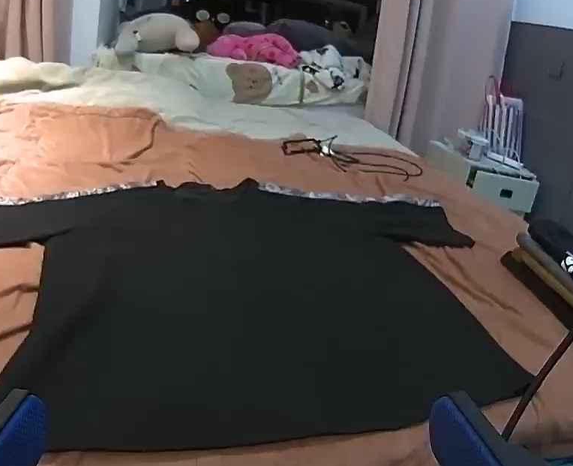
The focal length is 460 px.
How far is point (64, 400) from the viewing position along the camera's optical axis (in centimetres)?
32.5

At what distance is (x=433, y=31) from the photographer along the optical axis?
184.7cm

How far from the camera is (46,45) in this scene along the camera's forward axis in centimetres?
154.2

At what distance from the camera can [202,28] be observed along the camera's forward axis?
6.905 ft

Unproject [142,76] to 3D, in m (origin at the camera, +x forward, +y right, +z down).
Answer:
(1.488, -0.491, -0.551)

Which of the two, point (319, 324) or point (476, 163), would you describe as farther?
point (476, 163)

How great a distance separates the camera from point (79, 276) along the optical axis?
50.8cm

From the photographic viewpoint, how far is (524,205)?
1.85m

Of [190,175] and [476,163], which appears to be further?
[476,163]

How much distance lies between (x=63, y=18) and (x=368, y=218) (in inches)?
59.50

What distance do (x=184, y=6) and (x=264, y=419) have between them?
242.6cm

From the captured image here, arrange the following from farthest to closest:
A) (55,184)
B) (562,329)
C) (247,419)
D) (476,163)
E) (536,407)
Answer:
(476,163)
(55,184)
(562,329)
(536,407)
(247,419)

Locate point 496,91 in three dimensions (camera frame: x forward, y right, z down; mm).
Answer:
(1923, 987, -661)

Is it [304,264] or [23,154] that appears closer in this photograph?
[304,264]

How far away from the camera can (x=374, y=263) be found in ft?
2.22

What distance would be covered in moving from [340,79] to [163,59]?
77.0 cm

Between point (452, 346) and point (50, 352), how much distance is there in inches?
17.26

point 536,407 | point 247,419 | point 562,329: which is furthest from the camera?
point 562,329

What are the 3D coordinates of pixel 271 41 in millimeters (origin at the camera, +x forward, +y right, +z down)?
(1975, -54, -872)

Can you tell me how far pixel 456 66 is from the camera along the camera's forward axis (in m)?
1.93

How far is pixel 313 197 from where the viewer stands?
90.6 cm

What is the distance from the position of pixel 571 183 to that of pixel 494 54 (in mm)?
731

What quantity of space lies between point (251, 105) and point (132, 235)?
4.415 ft
